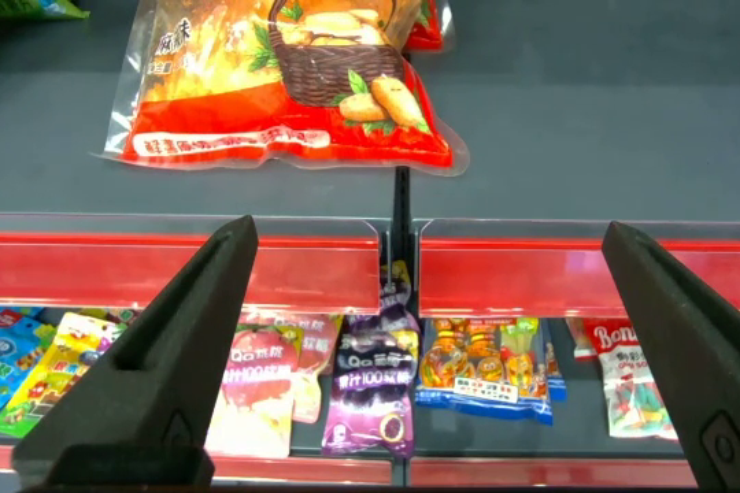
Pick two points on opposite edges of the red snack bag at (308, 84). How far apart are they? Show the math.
Physical span ~ 15.6 cm
Endpoints: (120, 82), (422, 86)
Span in pixels = sqrt((422 - 120)**2 + (86 - 82)**2) = 302 px
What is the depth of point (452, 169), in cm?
21.3
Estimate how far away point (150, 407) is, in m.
0.072
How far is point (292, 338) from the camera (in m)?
0.540
